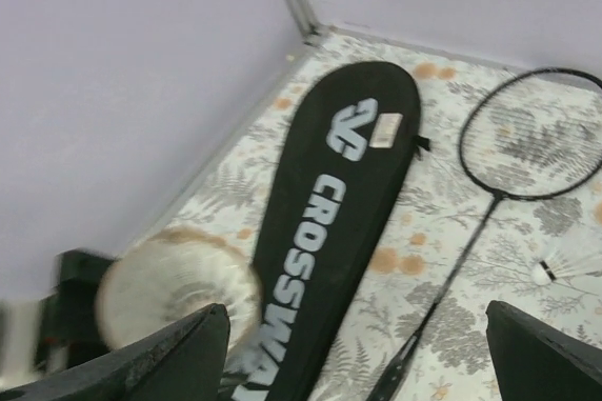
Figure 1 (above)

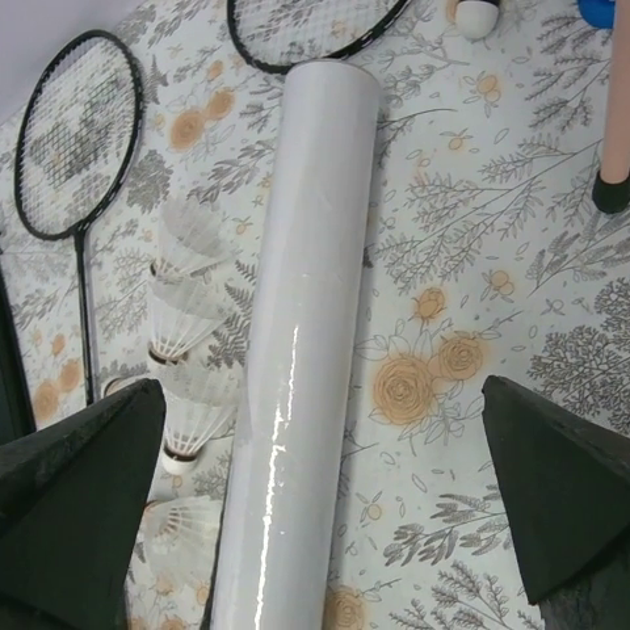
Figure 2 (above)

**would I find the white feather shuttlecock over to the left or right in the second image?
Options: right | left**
left

